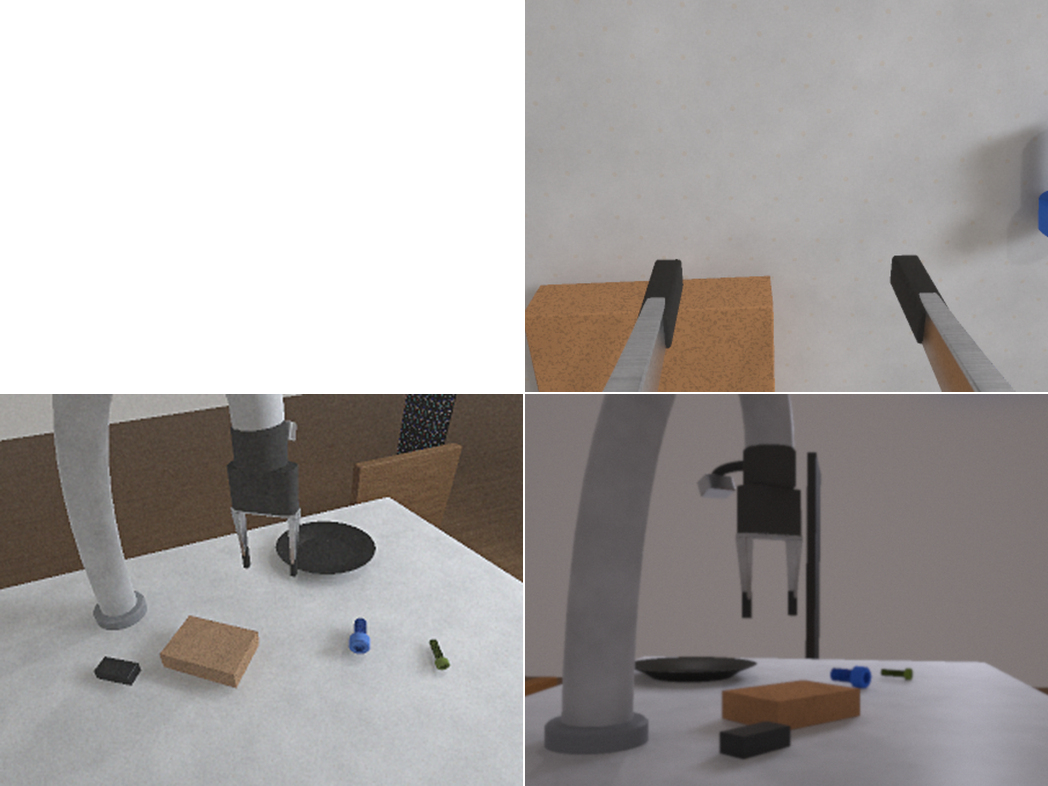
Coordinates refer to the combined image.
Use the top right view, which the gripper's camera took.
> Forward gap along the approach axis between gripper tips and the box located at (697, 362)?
Estimated 7.2 cm.
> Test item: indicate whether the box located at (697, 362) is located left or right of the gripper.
I'd say left.
